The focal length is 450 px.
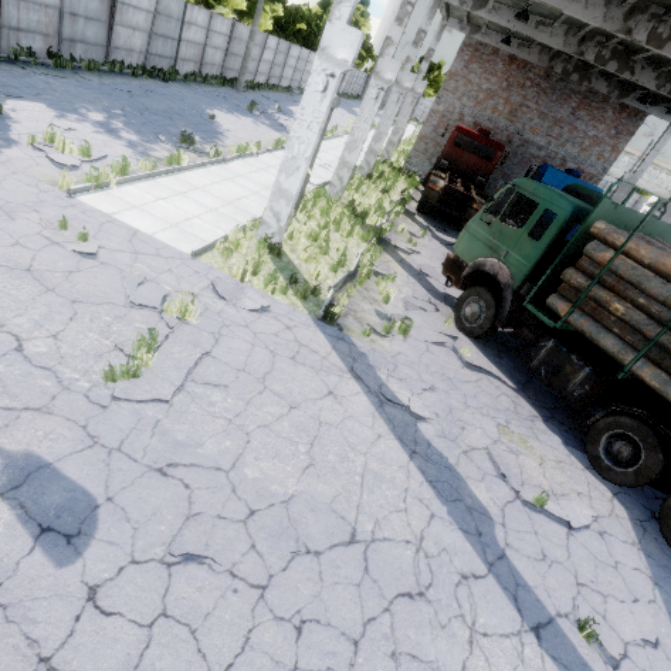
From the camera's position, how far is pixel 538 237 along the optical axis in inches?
420

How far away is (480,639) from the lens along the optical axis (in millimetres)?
4963

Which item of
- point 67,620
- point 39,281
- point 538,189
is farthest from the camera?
point 538,189

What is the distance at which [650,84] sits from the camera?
19168 millimetres

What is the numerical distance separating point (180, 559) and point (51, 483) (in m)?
1.53

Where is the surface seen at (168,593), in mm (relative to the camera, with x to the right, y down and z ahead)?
(-1540, 2366, 3967)

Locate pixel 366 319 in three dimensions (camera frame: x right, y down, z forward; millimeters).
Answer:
(654, -334, 10243)

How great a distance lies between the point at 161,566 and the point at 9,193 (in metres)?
8.17

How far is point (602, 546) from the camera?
7115mm

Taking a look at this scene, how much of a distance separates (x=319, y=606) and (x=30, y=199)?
9068 mm

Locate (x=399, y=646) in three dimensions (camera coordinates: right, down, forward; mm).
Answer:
(621, 3106, 4508)

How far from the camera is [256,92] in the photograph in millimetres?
34115

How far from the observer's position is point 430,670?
4449mm

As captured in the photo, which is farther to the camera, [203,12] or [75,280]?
[203,12]

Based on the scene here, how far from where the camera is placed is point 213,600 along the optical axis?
4087mm

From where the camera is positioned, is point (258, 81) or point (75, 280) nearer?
point (75, 280)

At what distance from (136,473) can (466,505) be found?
4.52 m

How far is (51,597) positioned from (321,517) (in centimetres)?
286

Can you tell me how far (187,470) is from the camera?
5120mm

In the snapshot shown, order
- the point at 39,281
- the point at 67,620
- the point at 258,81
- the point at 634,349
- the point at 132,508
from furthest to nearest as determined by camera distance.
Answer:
the point at 258,81, the point at 634,349, the point at 39,281, the point at 132,508, the point at 67,620

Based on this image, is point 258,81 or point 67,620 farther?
point 258,81

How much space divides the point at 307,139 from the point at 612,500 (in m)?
9.30

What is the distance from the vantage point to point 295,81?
46.3 metres
